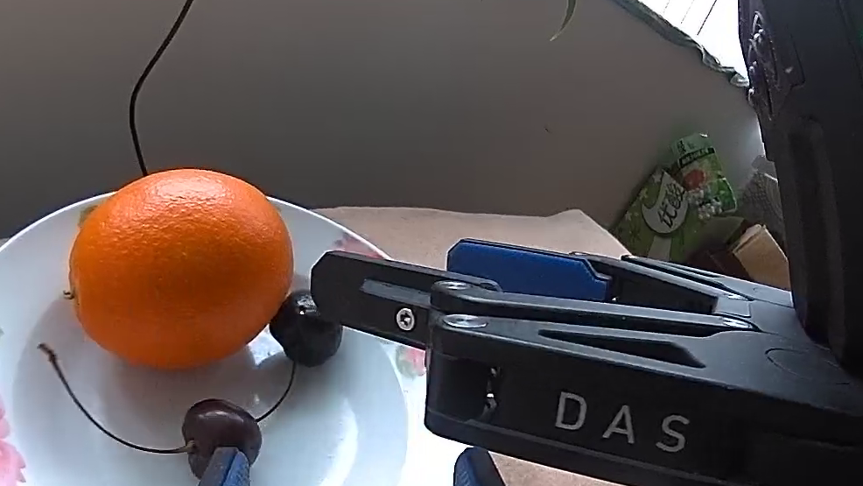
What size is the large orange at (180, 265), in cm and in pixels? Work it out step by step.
Physical span ≈ 6.0 cm
Opposite edges: (172, 171), (190, 366)
Span in the image = √((190 − 172)² + (366 − 171)²) = 196 px
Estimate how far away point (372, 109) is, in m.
0.410
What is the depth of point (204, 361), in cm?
16.6
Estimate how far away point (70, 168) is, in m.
0.321
